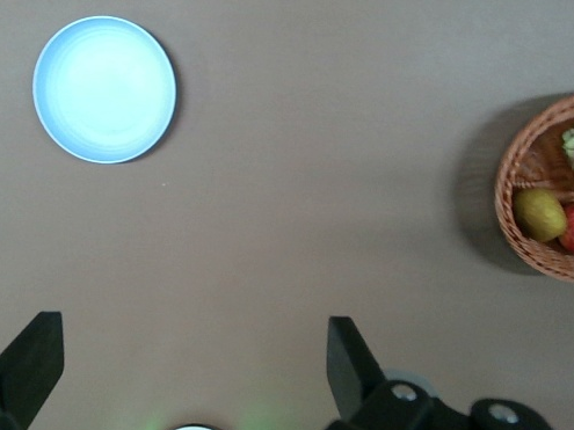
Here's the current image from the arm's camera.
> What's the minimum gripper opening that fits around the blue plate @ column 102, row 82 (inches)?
7.8 inches
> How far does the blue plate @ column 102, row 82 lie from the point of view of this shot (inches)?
24.7 inches
